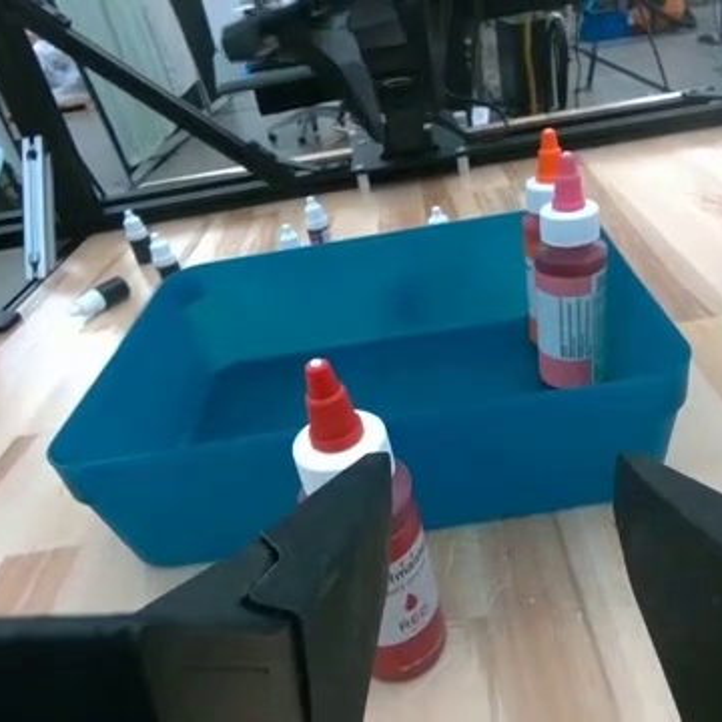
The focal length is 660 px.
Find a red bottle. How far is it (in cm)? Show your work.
Location: (570, 267)
Edge pixels: (536, 270), (604, 271)
Size in pixels = √((604 − 536)² + (271 − 270)²) = 68 px
Real size ≈ 3.2 cm
Depth = focal length × real size ÷ size in pixels = 660 × 3.2 ÷ 68 = 31.1 cm
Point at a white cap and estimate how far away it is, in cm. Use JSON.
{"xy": [315, 462], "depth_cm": 17.1}
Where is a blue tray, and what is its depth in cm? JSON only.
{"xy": [402, 303], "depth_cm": 41.2}
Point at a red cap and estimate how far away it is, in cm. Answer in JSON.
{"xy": [329, 410], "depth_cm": 16.6}
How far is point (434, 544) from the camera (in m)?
0.276
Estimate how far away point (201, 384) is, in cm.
39.6
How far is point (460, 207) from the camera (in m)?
0.618
